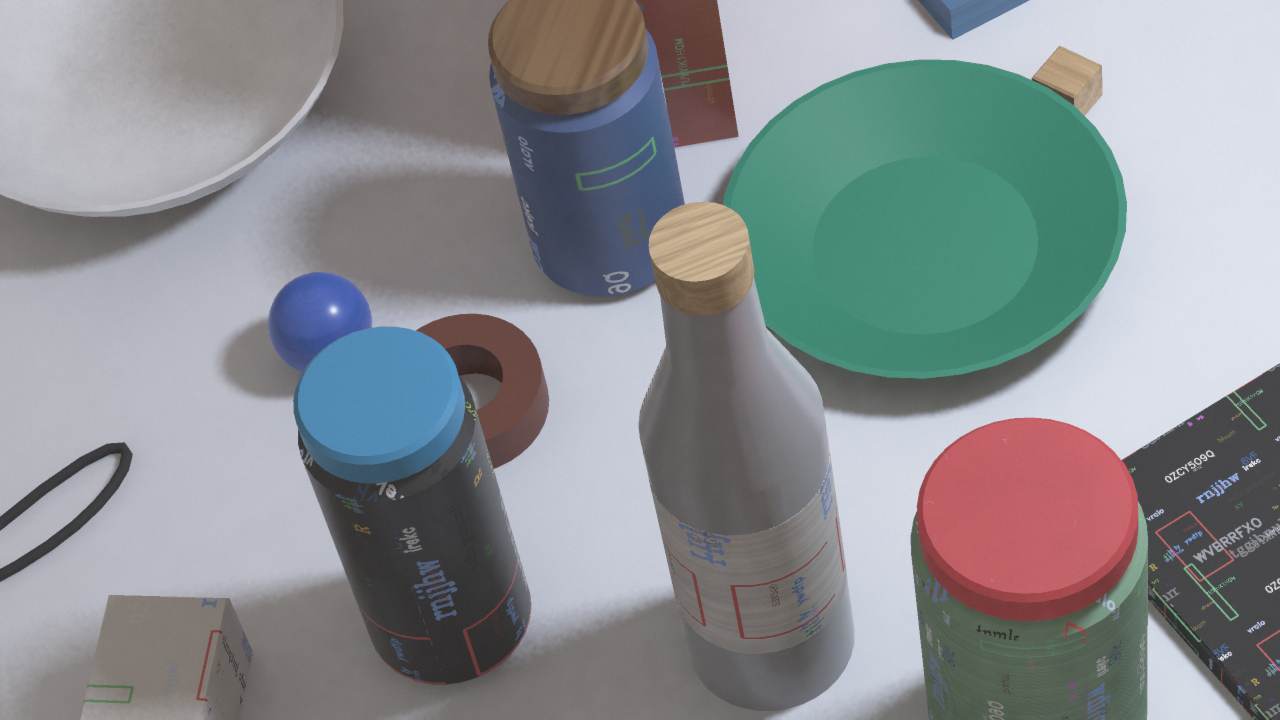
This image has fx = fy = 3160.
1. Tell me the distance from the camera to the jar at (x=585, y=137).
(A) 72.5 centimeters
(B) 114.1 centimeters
(B) 114.1 centimeters
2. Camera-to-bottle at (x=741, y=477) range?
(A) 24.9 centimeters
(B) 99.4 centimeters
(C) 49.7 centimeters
(B) 99.4 centimeters
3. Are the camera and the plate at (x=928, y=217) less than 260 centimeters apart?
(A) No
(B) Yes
(B) Yes
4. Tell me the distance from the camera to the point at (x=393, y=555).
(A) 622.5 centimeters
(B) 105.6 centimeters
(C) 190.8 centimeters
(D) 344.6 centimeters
(B) 105.6 centimeters
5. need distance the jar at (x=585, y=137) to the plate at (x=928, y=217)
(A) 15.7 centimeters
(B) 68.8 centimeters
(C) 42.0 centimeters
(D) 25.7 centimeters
(A) 15.7 centimeters
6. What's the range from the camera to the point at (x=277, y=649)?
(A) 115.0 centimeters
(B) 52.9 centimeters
(A) 115.0 centimeters
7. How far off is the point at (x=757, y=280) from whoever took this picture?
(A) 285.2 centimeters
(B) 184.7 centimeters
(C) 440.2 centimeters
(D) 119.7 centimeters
(D) 119.7 centimeters
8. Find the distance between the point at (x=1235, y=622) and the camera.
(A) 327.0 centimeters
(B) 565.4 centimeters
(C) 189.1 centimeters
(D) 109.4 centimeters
(D) 109.4 centimeters
